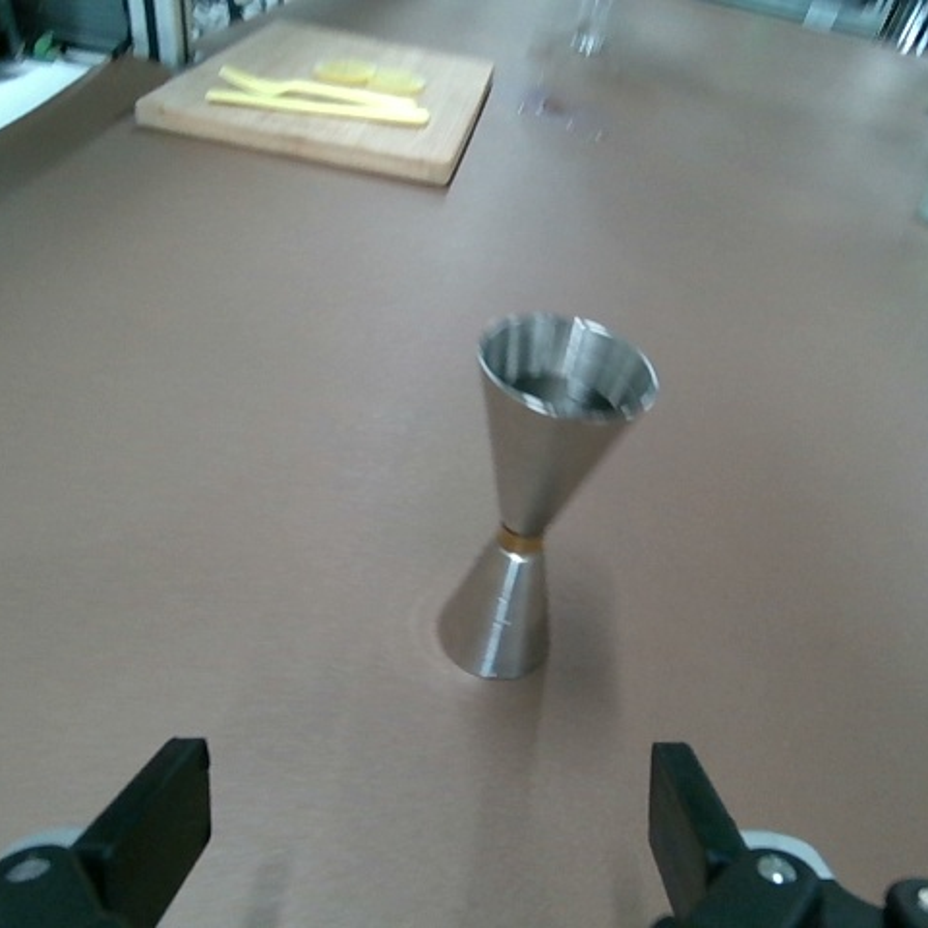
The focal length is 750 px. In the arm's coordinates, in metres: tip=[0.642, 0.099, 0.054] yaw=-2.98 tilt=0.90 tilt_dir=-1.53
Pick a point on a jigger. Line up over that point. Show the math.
Jigger: pixel (550, 484)
Going straight down, the gripper lands at: (413, 853)
Offset right in the picture ~ 0.027 m
Offset up in the picture ~ 0.066 m
Picture right, in the arm's axes = (cos(yaw), sin(yaw)) = (cos(-2.98), sin(-2.98)) = (-0.987, -0.161)
Picture up, in the arm's axes = (-sin(yaw), cos(yaw)) = (0.161, -0.987)
Move = offset right * picture right + offset up * picture up = 0.027 * (-0.987, -0.161) + 0.066 * (0.161, -0.987) = (-0.016, -0.069) m
Goal = tip + move = (0.642, 0.099) + (-0.016, -0.069) = (0.626, 0.030) m
Length of the move = sqrt((-0.016)**2 + (-0.069)**2) = 0.071 m
Lined up before moving (within 0.02 m)? 0.071 >= 0.02, so no
